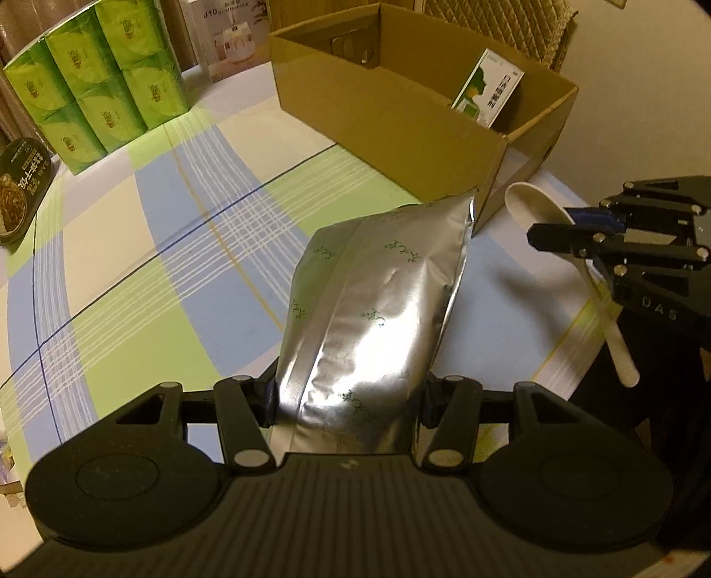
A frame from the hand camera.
camera distance: the point at (479, 71) less than the point at (314, 123)? Return JSON.
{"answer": true}

The point at (392, 113) or the point at (273, 179), farther from camera? Return JSON.
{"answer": "point at (273, 179)"}

Given 0.6 metres, is the point at (158, 216) nearer the camera than that? Return JSON.
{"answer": true}

Quick sanity check: the point at (158, 404) more than 0.06 metres out from the camera? Return JSON.
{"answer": true}

Depth estimate for the point at (453, 364), please. Give it in metres. Return JSON.
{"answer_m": 0.267}

